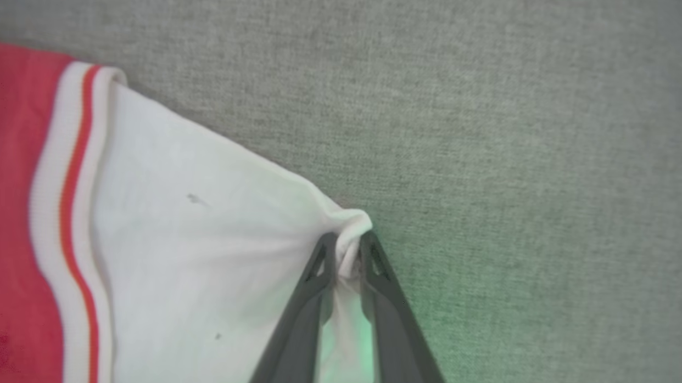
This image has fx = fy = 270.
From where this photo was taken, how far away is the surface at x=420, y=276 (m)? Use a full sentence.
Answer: By my estimate, the surface at x=420, y=276 is 0.093m from the camera.
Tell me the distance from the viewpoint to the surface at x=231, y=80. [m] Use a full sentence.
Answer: The camera sees the surface at x=231, y=80 at a depth of 0.086m.
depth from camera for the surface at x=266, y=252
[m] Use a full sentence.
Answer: Relative to the camera, the surface at x=266, y=252 sits at a depth of 0.086m.
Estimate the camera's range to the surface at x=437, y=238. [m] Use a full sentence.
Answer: The surface at x=437, y=238 is at a depth of 0.092m.
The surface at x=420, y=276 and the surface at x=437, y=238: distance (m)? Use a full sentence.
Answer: The actual distance between the surface at x=420, y=276 and the surface at x=437, y=238 is close to 0.014m.
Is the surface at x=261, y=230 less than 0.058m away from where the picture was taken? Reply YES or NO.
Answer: NO.
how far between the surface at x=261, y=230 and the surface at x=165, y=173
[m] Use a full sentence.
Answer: distance from the surface at x=261, y=230 to the surface at x=165, y=173 is roughly 0.034m
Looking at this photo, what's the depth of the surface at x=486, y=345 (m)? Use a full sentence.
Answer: The estimated depth of the surface at x=486, y=345 from the camera is 0.097m.
